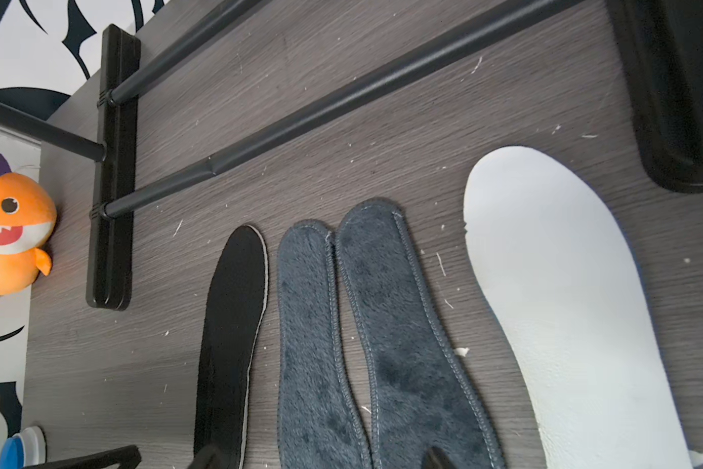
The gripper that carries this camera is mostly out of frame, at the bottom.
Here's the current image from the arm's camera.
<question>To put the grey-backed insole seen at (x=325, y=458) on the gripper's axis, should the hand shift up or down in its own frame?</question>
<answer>Down.</answer>
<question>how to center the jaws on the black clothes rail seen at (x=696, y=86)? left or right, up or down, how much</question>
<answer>161 millimetres right / 88 millimetres up.</answer>
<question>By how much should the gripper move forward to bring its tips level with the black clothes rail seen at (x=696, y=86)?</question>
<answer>Around 106 millimetres.</answer>
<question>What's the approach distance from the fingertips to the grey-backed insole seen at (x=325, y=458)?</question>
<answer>Around 110 millimetres.</answer>
